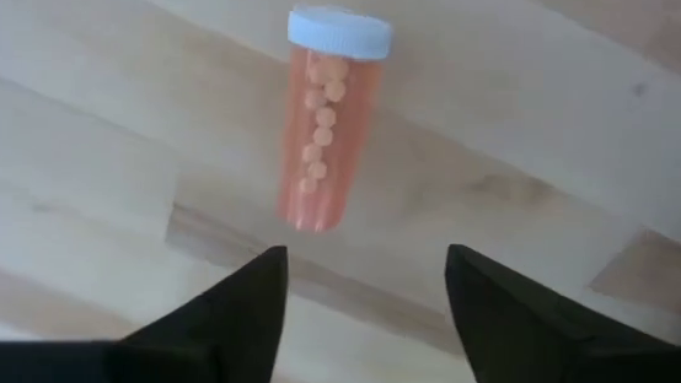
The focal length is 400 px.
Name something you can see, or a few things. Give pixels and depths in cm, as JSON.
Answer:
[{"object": "orange medicine bottle", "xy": [327, 119], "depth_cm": 11.5}]

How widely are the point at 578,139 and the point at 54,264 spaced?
214 millimetres

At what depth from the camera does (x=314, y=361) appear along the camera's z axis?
191mm

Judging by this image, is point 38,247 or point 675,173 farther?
point 38,247

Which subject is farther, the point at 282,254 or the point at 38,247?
the point at 38,247

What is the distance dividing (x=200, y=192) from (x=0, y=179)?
8.2cm

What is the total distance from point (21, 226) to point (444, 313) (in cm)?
18.3

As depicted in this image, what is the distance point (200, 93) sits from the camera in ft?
0.43

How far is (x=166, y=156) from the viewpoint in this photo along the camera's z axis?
142 mm

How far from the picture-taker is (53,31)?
12.3cm

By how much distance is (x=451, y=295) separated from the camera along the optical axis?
103 mm

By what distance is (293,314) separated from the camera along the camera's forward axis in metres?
0.18

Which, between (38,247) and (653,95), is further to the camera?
(38,247)

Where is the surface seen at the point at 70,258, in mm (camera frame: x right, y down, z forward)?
(-118, 29, 169)

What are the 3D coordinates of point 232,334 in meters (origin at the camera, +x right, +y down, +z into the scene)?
(-0.018, 0.023, 0.064)

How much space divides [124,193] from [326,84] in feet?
0.32

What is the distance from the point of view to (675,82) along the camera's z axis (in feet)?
0.39

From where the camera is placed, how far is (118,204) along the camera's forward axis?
154mm
